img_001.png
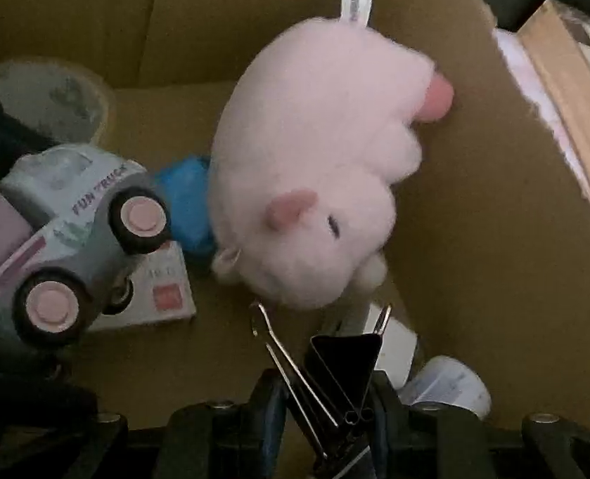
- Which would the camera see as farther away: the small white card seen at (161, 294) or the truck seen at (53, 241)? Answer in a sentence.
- Comparing the truck seen at (53, 241) and the small white card seen at (161, 294), the more distant object is the small white card.
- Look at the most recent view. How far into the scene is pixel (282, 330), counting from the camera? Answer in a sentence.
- The camera is separated from pixel (282, 330) by 20.6 centimeters.
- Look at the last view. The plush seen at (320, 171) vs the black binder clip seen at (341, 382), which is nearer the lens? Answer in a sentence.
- When the plush seen at (320, 171) and the black binder clip seen at (341, 382) are compared by distance to the camera, the closer is the black binder clip.
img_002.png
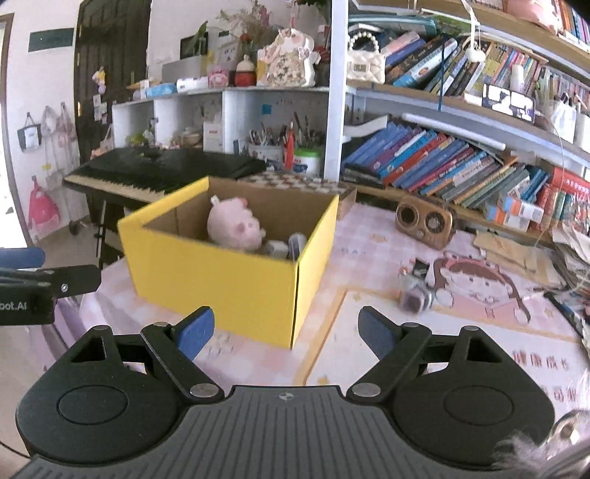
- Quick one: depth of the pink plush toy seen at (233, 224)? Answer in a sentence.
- Measured from the camera, the pink plush toy seen at (233, 224) is 40.4 centimeters away.
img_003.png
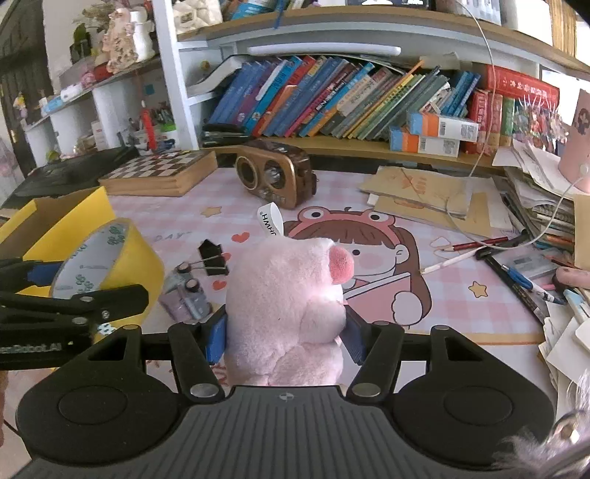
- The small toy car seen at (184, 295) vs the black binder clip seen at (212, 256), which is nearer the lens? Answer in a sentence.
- Of the small toy car seen at (184, 295) and the black binder clip seen at (212, 256), the lower depth value goes to the small toy car.
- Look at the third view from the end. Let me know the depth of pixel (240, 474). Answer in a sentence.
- The camera is separated from pixel (240, 474) by 9.1 centimeters.
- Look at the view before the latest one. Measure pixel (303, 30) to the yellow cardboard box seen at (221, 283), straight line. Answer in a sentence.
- In the real scene, pixel (303, 30) and the yellow cardboard box seen at (221, 283) are separated by 91.3 centimeters, point to point.
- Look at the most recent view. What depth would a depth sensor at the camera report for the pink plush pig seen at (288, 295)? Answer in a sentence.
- The image puts the pink plush pig seen at (288, 295) at a depth of 11.2 centimeters.
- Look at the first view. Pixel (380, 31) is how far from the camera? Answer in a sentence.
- Pixel (380, 31) is at a depth of 20.9 centimeters.
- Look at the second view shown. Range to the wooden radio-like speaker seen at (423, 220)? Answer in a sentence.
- Measured from the camera, the wooden radio-like speaker seen at (423, 220) is 51.6 centimeters away.
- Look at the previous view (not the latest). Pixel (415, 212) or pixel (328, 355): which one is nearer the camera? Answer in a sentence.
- Comparing pixel (415, 212) and pixel (328, 355), the smaller distance from the camera belongs to pixel (328, 355).
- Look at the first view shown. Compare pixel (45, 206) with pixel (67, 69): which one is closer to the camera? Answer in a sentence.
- Checking pixel (45, 206) against pixel (67, 69), the one with less depth is pixel (45, 206).
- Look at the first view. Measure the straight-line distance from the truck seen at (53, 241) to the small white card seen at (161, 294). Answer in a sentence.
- The 3D distance between the truck seen at (53, 241) and the small white card seen at (161, 294) comes to 8.8 centimeters.
